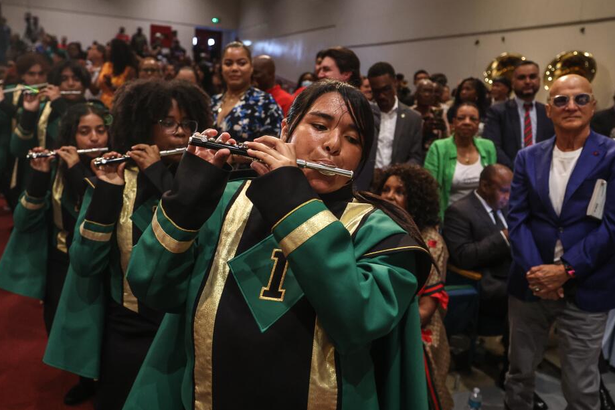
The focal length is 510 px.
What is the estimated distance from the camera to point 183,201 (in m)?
1.09

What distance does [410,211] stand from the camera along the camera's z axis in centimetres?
281

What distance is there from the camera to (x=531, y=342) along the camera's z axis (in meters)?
2.59

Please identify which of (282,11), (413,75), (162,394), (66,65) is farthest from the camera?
(282,11)

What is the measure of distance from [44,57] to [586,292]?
510 cm

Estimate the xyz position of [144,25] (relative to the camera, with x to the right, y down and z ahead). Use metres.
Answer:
(-6.13, -6.78, 18.83)

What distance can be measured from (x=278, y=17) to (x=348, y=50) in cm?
1477

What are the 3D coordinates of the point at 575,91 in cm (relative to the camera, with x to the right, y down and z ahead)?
(122, -52, 234)

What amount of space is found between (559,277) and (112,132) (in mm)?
2057

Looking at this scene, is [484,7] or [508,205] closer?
[508,205]

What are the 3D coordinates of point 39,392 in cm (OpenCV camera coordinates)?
(-157, 109, 292)

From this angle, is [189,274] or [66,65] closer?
[189,274]

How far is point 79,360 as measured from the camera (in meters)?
1.97

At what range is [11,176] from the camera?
4824 millimetres

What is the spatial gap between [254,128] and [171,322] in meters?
1.89

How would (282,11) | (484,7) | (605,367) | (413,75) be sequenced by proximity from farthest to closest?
(282,11)
(413,75)
(484,7)
(605,367)

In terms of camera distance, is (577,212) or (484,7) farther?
(484,7)

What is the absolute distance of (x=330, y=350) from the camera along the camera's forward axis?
43.0 inches

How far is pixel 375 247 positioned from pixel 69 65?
158 inches

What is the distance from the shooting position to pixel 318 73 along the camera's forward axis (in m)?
3.35

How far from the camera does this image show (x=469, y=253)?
10.5 ft

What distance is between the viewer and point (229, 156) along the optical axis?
1150 millimetres

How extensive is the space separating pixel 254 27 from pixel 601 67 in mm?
14642
